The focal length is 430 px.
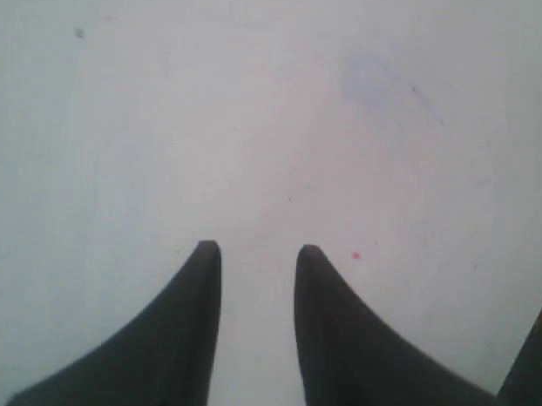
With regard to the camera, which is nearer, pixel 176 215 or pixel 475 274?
pixel 176 215

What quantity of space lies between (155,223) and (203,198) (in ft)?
0.109

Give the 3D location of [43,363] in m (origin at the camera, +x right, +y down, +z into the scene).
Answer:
(-0.127, 0.090, 0.246)

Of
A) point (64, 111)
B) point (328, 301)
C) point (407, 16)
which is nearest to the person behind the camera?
point (328, 301)

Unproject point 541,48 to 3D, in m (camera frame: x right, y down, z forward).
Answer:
(0.238, -0.136, 0.377)

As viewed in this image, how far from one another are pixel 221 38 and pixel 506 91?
0.828ft

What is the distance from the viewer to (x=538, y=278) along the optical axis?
409 mm

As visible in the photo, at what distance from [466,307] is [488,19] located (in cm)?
24.0

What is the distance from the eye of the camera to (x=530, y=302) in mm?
408

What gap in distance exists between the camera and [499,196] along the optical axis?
1.236ft

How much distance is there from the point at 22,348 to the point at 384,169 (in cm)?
26.0

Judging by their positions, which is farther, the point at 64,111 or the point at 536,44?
the point at 536,44

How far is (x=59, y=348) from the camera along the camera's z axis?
0.816ft

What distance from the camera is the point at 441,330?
14.48 inches

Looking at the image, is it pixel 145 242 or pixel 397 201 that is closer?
pixel 145 242

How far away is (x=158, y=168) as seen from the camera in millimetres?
259

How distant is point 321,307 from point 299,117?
8.38 inches

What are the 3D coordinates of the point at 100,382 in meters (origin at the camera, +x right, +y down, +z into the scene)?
(-0.028, 0.029, 0.072)

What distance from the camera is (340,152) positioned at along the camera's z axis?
30.9 cm

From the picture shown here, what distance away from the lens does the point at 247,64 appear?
27.3 centimetres

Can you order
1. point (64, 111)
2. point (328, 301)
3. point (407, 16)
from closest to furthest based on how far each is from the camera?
1. point (328, 301)
2. point (64, 111)
3. point (407, 16)

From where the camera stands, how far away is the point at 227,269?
0.286 meters

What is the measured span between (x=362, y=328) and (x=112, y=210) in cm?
20.2
